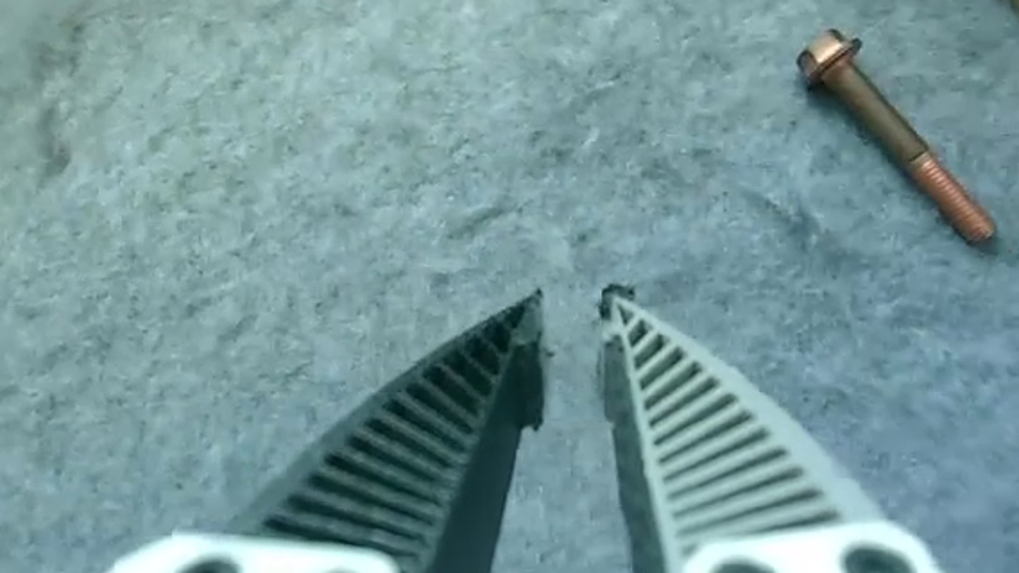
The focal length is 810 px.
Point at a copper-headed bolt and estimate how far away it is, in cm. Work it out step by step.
Position in the image: (826, 61)
Edge pixels: (816, 40), (964, 238)
Size in pixels = sqrt((964 - 816)^2 + (238 - 40)^2) = 247 px
Real size ≈ 7.1 cm
Distance = focal length * real size / size in pixels = 810 * 7.1 / 247 = 23.3 cm
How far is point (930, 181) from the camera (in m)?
0.231
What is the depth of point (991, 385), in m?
0.220
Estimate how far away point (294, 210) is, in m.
0.262
